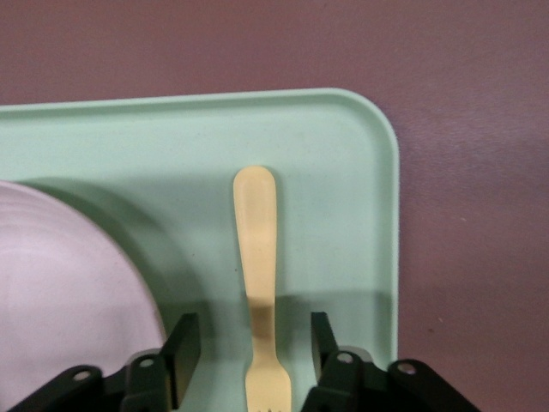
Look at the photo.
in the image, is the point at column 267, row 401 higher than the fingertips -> no
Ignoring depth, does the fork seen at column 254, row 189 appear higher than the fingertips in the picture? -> yes
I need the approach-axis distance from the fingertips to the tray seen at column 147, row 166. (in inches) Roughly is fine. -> 1
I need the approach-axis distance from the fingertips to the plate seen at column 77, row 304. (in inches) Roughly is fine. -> 1
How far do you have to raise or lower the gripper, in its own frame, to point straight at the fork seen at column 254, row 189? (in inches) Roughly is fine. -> 3 up
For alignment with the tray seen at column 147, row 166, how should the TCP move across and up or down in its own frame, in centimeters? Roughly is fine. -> 6 left, 8 up
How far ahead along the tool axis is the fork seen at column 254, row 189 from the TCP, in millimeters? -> 13
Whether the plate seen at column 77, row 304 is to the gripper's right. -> no
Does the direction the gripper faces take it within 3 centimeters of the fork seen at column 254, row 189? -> no
